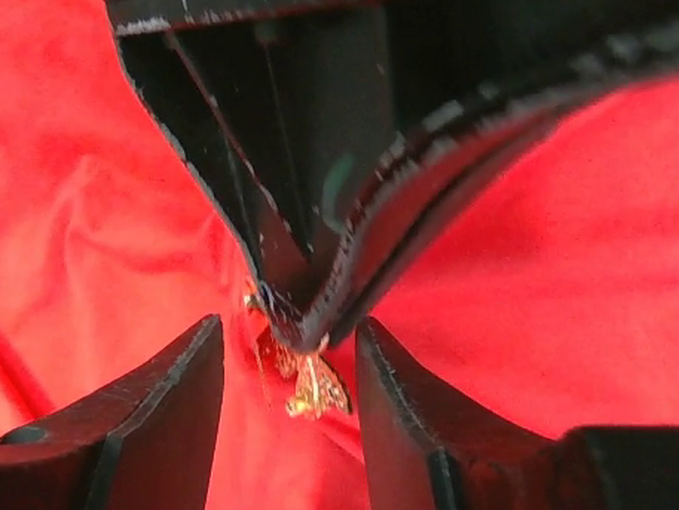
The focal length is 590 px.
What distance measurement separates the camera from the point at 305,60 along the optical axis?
0.292ft

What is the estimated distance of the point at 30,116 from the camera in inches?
8.19

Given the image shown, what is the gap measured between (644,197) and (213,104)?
16.2 cm

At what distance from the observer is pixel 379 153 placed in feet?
0.276

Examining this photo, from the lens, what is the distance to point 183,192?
0.208m

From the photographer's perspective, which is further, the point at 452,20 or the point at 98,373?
the point at 98,373

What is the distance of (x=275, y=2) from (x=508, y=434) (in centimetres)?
6.0

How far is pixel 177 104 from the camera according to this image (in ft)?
0.360

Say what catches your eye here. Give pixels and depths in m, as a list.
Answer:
- brooch [303, 376]: 0.148 m

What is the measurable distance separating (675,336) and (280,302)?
14.5cm

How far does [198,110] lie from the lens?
0.112 metres

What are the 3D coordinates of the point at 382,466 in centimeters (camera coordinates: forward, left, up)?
(9.0, -0.7, -3.2)

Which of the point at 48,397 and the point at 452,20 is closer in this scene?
the point at 452,20

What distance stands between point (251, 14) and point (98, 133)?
6.36 inches

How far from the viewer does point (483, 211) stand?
203 millimetres

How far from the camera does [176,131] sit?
11.1 centimetres

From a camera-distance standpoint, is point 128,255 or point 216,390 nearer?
point 216,390

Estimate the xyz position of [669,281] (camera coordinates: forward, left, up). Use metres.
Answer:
(0.200, -0.110, -0.009)
